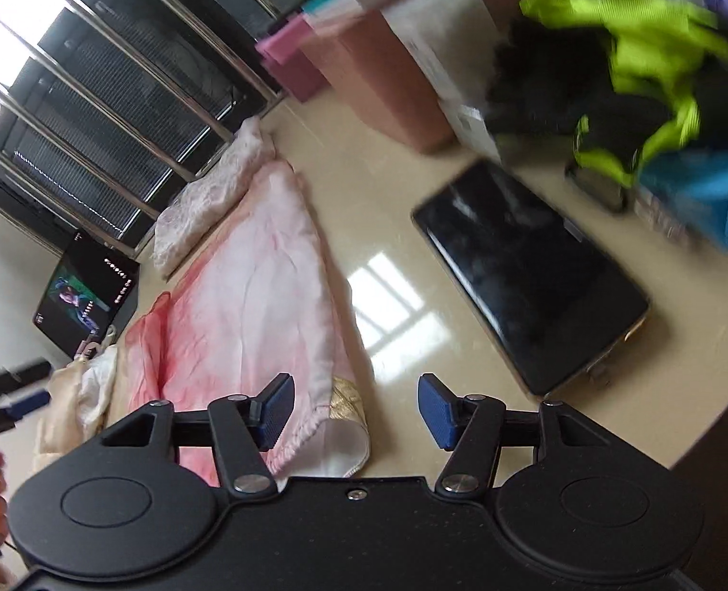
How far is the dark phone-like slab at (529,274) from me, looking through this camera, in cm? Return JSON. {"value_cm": 17.1}
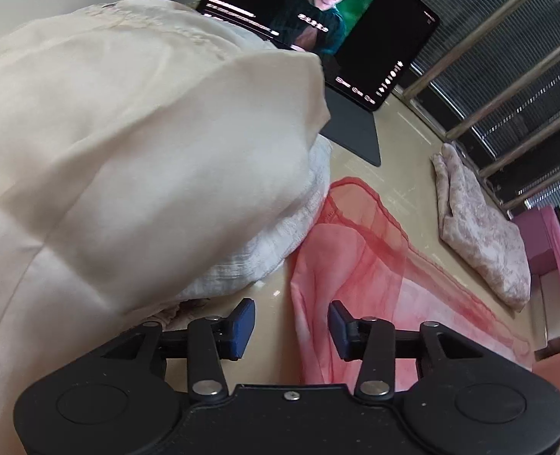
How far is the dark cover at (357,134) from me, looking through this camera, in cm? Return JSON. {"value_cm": 32.5}
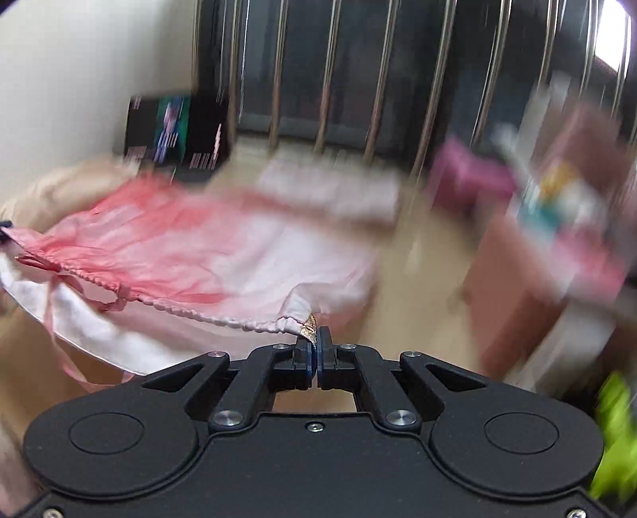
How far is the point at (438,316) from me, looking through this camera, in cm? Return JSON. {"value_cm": 35.0}
